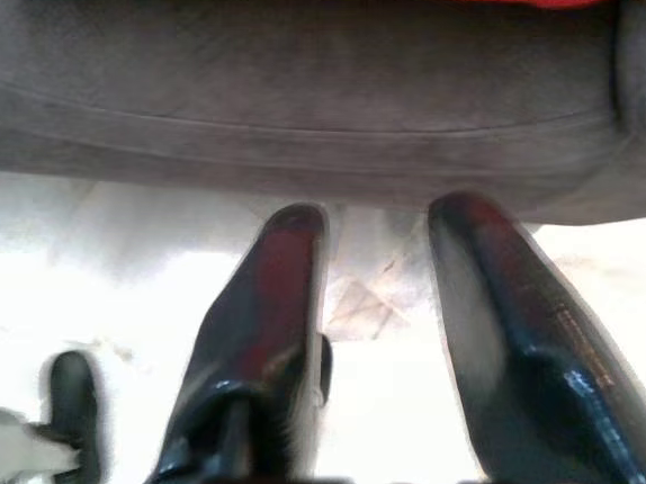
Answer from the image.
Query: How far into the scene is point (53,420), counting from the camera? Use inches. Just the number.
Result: 23.6
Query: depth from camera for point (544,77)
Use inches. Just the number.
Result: 10.7
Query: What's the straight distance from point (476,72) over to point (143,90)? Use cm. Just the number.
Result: 21.3
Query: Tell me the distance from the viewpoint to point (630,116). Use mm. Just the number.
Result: 269
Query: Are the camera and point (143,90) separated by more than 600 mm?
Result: no
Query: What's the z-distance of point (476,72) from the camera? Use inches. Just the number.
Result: 10.7
